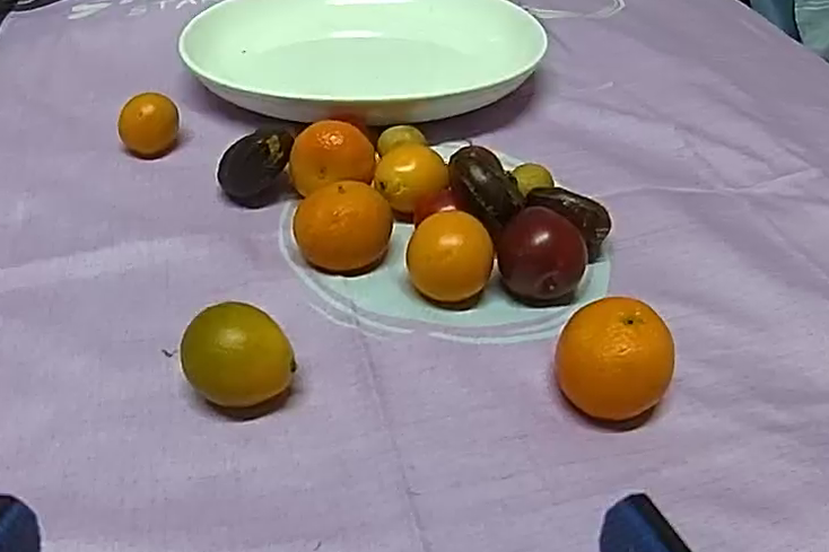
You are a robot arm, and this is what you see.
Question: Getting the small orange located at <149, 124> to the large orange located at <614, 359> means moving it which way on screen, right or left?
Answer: right

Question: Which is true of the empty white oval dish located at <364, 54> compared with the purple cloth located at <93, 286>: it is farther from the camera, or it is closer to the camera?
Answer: farther

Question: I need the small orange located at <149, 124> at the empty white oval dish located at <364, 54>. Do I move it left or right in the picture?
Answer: right

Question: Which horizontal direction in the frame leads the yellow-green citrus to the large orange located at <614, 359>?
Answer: right

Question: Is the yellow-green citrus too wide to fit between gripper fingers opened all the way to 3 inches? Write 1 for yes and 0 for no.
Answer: 0

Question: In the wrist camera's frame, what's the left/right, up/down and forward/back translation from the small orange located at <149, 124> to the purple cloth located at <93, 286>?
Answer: 0.3 inches left, 3.7 inches down, 2.9 inches back

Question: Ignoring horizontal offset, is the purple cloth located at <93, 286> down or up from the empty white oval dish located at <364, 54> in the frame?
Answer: down

